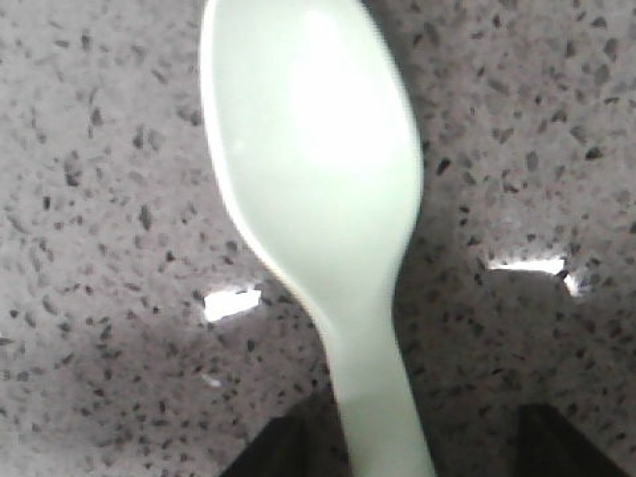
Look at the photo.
To point right at the spoon at (x=313, y=135), the image-frame shift for the gripper is up.
Compared with the jaws, the spoon at (x=313, y=135) is off to the left.
